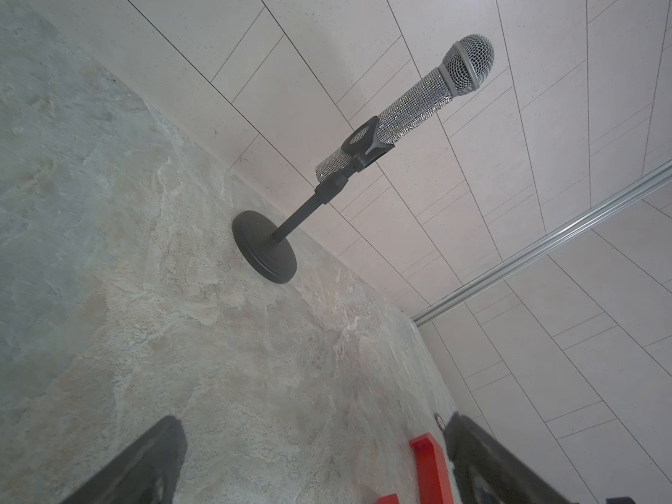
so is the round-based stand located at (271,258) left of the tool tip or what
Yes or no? yes
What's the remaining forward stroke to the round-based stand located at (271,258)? 26.5 cm
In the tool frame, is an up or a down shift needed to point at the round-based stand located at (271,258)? down
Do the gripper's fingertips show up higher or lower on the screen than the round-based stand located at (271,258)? lower
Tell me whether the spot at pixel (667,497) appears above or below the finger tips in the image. below
